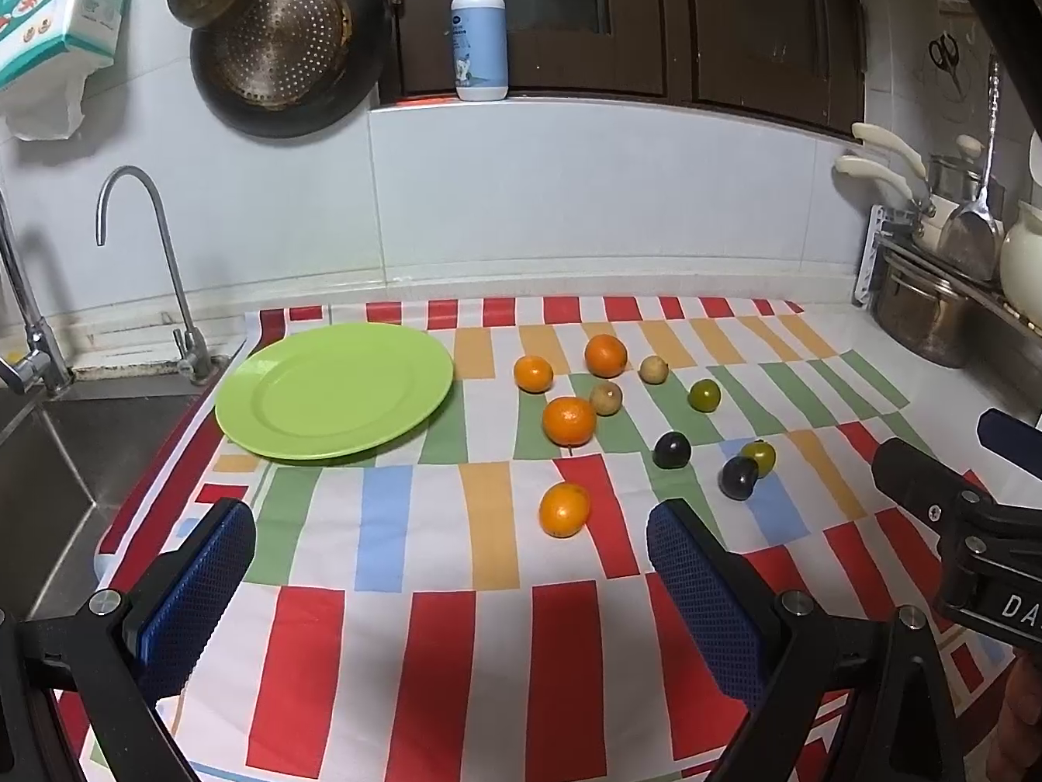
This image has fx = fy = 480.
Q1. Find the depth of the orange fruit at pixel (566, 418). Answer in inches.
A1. 13 inches.

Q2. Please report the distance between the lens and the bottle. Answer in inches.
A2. 16 inches.

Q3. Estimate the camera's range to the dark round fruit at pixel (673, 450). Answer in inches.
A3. 12 inches.

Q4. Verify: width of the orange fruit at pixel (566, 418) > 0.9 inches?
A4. Yes.

